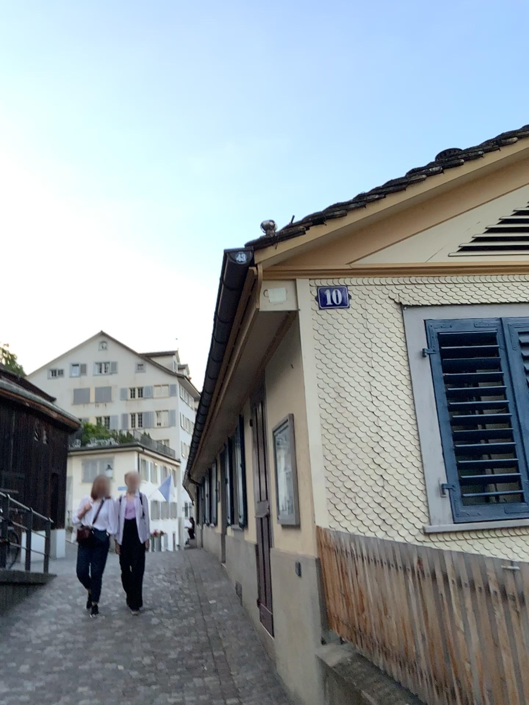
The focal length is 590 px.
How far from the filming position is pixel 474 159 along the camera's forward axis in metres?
3.96

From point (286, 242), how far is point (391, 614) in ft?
7.37

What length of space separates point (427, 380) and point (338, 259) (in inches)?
38.6

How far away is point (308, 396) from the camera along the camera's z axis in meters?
3.61

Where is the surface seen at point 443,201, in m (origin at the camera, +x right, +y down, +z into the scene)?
(1.26, -1.01, 4.12)

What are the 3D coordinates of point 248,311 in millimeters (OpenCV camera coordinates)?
(-109, -240, 4180)

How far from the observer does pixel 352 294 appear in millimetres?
3875

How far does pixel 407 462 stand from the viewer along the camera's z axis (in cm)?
357

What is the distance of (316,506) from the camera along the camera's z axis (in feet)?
11.3

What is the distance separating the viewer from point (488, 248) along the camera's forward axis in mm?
3986

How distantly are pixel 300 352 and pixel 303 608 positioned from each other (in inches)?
59.7

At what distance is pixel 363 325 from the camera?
3.80 metres

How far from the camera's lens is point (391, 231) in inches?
158

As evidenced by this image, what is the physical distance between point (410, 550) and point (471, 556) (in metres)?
0.39

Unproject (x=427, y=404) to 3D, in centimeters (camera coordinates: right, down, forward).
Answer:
(102, 37, 367)

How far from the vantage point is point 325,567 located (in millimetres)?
3240

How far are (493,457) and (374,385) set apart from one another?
88 centimetres
